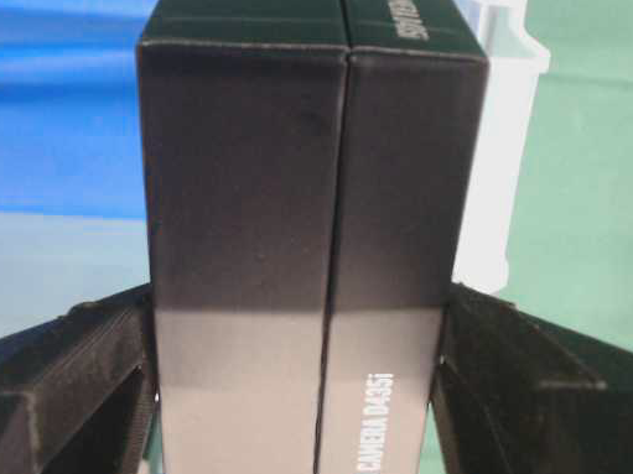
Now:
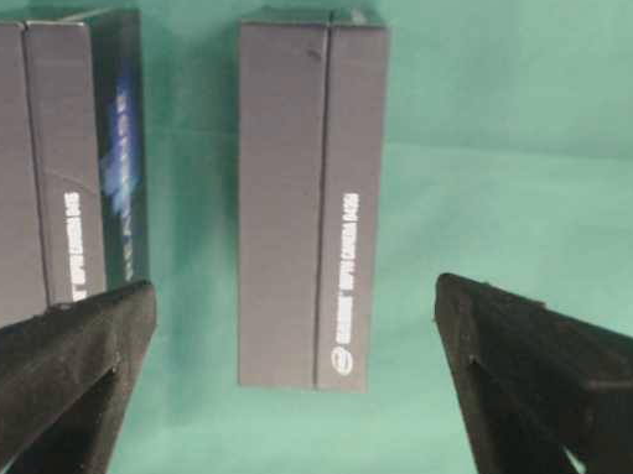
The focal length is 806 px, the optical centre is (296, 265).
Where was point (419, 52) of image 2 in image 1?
hidden
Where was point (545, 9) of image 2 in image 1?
hidden
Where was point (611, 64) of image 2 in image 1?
hidden
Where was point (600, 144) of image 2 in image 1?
hidden
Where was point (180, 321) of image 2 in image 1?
out of view
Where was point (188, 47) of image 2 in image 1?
hidden
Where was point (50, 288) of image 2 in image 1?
out of view
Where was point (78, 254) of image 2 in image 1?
out of view
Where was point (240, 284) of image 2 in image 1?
out of view
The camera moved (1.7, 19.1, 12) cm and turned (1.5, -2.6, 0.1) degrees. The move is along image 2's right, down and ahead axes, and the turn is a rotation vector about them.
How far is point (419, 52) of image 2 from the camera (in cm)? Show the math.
Same point in image 1: hidden, so can't triangulate
Depth by eye ≈ 36.4 cm
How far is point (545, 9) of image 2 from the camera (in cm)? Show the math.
Same point in image 1: hidden, so can't triangulate
Depth by eye ≈ 35.5 cm
